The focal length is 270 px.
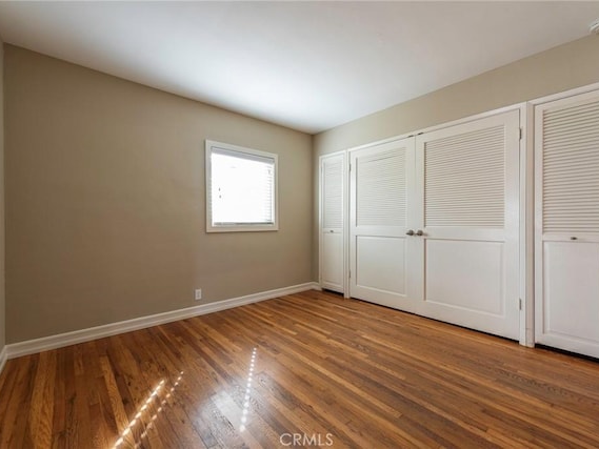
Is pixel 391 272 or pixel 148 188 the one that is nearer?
pixel 148 188

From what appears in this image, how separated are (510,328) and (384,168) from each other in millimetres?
2081

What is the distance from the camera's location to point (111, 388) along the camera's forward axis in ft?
5.68

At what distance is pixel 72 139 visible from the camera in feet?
7.78

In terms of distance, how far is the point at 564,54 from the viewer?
88.3 inches

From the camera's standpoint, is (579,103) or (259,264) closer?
(579,103)

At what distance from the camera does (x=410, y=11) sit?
1.87m

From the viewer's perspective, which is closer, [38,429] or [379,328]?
[38,429]

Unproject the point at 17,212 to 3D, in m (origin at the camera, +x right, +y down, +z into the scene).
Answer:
(-2.29, -0.09, 2.13)

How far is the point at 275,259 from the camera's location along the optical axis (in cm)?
395

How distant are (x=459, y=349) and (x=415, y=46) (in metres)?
2.55

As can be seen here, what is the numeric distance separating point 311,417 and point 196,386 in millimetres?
797

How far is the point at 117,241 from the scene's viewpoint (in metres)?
2.61

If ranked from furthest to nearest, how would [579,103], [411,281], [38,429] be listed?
[411,281] > [579,103] > [38,429]

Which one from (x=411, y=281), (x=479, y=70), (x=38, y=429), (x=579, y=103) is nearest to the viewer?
(x=38, y=429)

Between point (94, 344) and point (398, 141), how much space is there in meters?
3.78

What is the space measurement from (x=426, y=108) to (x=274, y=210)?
7.42 feet

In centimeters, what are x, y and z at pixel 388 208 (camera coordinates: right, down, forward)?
(112, -20, 343)

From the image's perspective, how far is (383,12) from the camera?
1877 millimetres

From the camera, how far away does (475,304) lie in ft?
8.98

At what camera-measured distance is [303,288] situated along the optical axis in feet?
14.2

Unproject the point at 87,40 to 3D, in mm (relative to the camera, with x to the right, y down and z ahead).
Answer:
(-1665, -1448, 2085)

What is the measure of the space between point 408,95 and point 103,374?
12.6 ft
